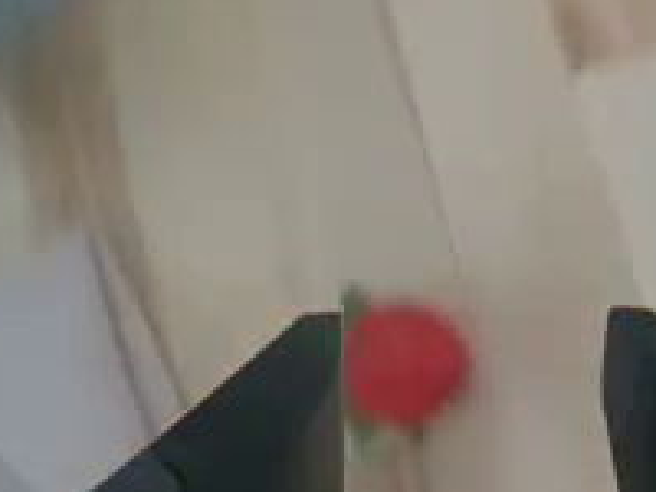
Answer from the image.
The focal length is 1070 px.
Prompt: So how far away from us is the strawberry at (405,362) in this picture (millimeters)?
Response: The depth is 263 mm.

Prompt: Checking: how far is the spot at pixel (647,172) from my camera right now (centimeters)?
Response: Around 27 cm.

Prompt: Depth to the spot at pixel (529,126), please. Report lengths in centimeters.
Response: I'd estimate 29 cm.

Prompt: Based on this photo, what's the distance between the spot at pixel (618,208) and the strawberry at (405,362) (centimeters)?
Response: 7 cm

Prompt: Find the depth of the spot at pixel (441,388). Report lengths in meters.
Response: Approximately 0.26 m.

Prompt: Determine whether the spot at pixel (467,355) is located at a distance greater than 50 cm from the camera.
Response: no

